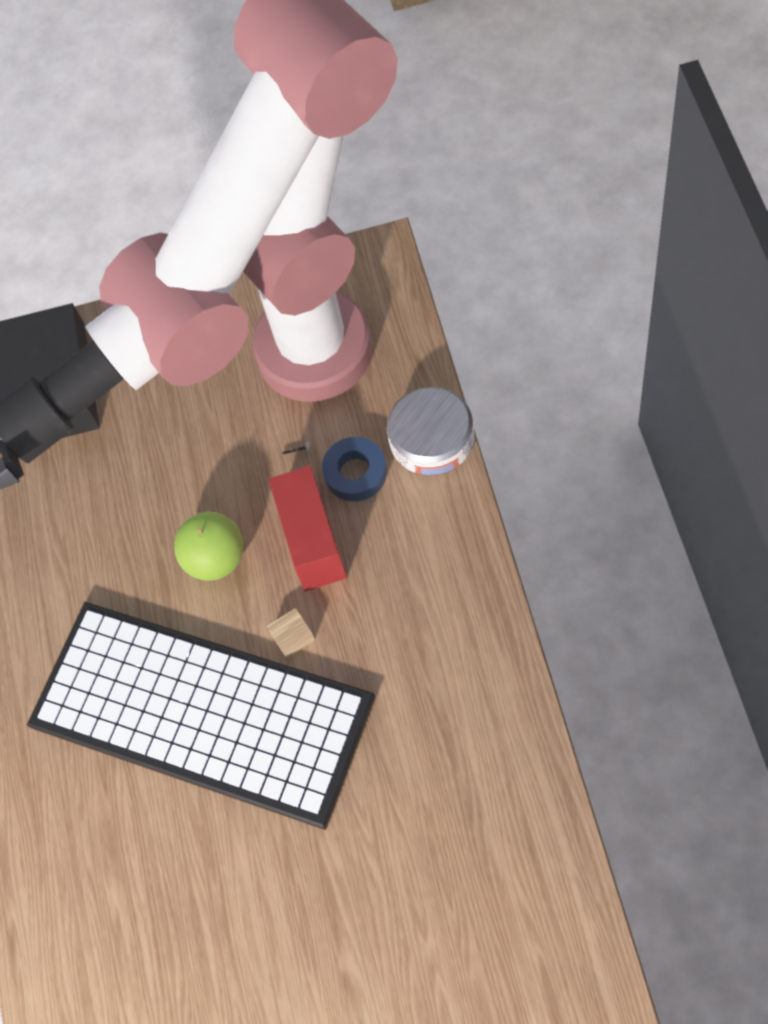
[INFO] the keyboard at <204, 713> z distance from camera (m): 1.28
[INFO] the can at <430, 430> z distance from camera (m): 1.36
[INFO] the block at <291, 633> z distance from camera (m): 1.30
